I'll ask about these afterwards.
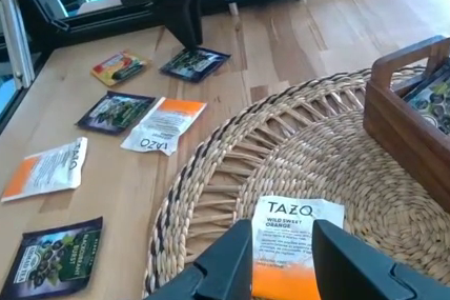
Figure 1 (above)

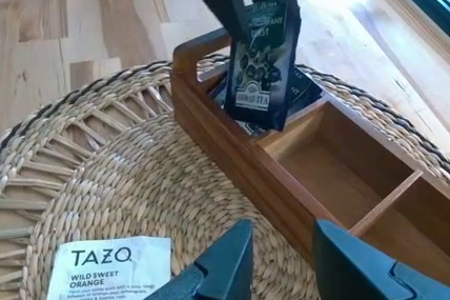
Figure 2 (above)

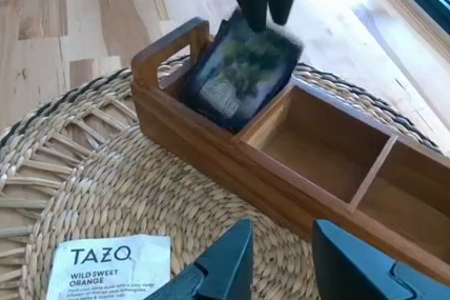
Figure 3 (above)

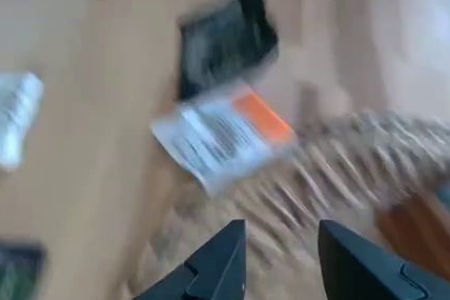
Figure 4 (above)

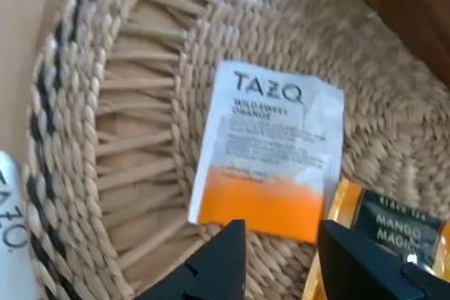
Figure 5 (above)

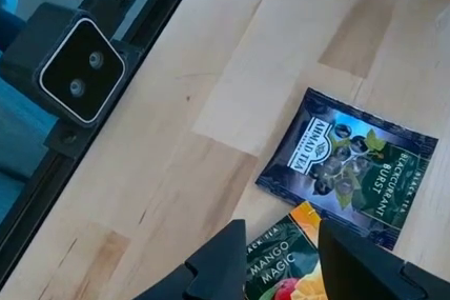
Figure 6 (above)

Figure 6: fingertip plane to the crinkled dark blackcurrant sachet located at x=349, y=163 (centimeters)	7.5
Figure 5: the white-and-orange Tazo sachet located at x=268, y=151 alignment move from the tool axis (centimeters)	left by 0.5, up by 1.0
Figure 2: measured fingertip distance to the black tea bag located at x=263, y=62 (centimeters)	12.9
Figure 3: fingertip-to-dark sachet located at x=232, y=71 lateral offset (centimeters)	left by 2.7
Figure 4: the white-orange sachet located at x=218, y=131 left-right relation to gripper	left
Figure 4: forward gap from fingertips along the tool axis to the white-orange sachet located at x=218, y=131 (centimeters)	13.8
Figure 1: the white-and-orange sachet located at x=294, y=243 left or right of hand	right
